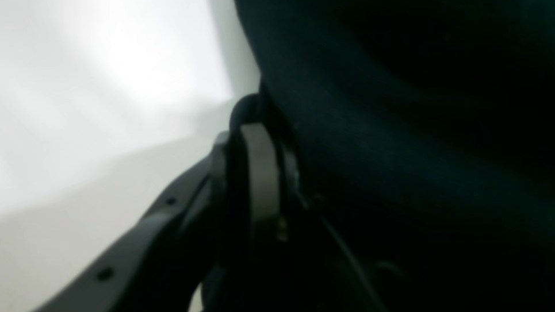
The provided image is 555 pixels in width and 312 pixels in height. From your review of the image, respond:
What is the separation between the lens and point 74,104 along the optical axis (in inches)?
4.59

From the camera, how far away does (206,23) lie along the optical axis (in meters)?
0.119

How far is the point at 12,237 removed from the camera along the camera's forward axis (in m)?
0.115

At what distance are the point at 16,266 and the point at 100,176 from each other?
0.051 metres

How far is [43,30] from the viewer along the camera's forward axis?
0.117 m

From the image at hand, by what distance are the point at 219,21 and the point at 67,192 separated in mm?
89

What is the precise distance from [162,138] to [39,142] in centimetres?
5.0

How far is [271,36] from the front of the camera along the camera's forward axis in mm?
111

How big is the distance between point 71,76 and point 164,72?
0.037 meters

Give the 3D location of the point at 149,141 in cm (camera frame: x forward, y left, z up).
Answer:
(11.8, 5.0, 0.6)

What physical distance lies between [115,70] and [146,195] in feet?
0.164

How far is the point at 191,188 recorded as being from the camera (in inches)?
3.45

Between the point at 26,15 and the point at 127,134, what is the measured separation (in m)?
0.062

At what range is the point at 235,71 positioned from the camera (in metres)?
0.119

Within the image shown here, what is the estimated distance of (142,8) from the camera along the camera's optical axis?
118 mm

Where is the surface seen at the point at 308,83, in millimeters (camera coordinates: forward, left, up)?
(109, -10, 25)

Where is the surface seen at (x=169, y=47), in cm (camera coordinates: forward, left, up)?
(11.8, 4.1, 4.2)

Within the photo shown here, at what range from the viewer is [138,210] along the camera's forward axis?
117 mm
